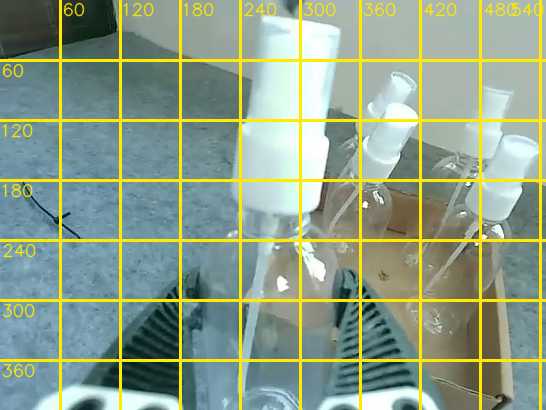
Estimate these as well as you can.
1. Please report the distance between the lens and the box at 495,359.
Approximately 21.7 cm.
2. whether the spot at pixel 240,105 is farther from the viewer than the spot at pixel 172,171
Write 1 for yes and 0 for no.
1
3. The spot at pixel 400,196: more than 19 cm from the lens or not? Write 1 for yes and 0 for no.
1
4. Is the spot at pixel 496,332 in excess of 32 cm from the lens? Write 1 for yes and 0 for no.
0
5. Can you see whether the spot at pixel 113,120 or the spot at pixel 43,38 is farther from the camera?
It would be the spot at pixel 43,38.
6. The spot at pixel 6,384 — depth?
Close to 21.9 cm.
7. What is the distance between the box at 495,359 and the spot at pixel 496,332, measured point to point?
Around 1.7 cm.
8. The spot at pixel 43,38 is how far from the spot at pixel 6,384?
That's roughly 59.5 cm.
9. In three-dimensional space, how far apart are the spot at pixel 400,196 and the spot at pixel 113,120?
Best guess: 34.2 cm.
